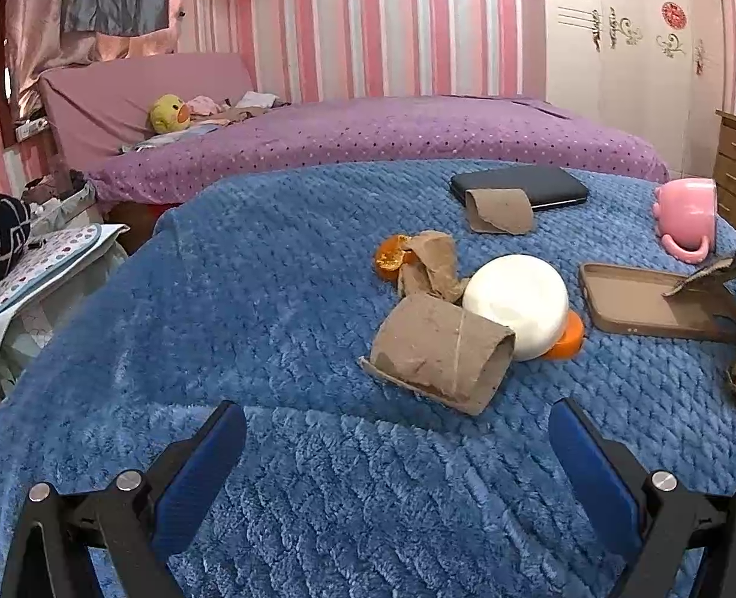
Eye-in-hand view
> checking depth order, the brown cardboard tube located at (444,354) or the brown phone case located at (654,303) nearer the camera?
the brown cardboard tube
> Estimate the distance between the camera and the point at (507,475). No need to be exact. Say it as you would aloud.
thirteen centimetres
> Report the depth value at the blue blanket located at (276,291). No need to be exact. Say it as you would aloud.
twenty-six centimetres
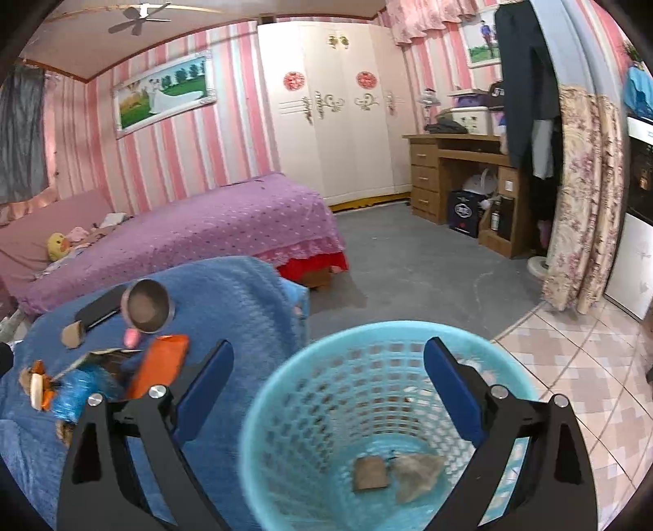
> checking depth order, the light blue basket located at (286,388) or the wooden desk located at (457,180) nearer the camera?
the light blue basket
> Estimate the distance between the camera and the crumpled beige mask located at (416,476). No need to be exact. Say it as you would aloud.
twenty-five centimetres
> Report the depth value at the point at (525,270). No need to be exact. Say it as you would aloud.
one hundred thirteen centimetres
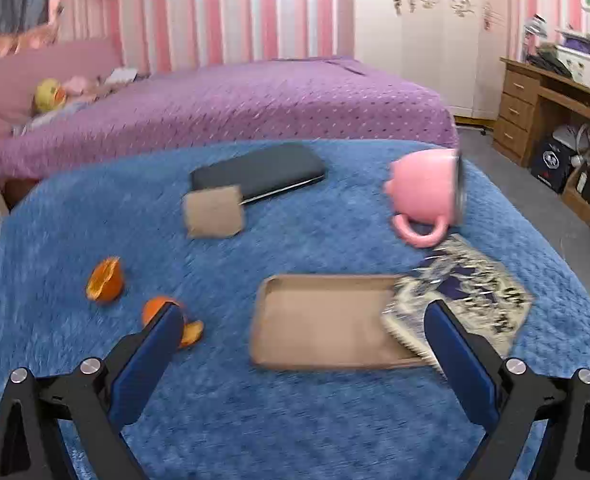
> checking depth order, the pink mug located at (427,195) or the flat cardboard tray located at (322,325) nearer the camera?
the flat cardboard tray
> Estimate the distance between the camera and the blue blanket located at (255,444). No need to be exact. Say it as you would aloud.
thirteen centimetres
> Report the depth value at the dark flat case located at (259,172). No need to be exact. Say it as you would aloud.
thirty-four centimetres
